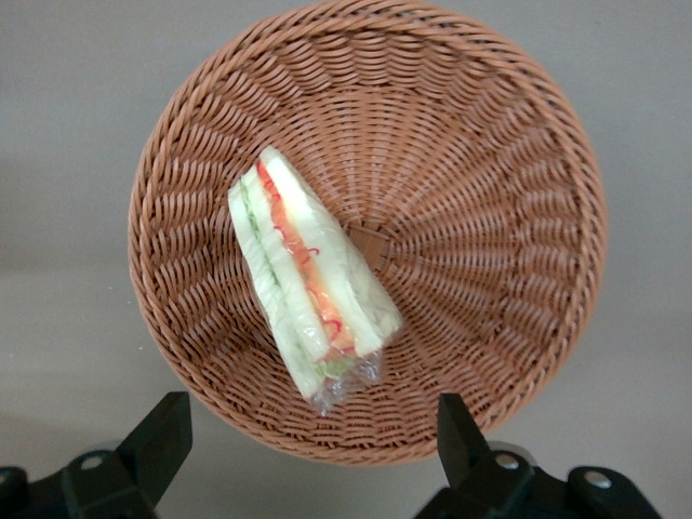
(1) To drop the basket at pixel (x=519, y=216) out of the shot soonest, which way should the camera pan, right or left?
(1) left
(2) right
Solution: 1
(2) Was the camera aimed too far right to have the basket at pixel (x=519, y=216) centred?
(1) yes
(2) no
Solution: 2
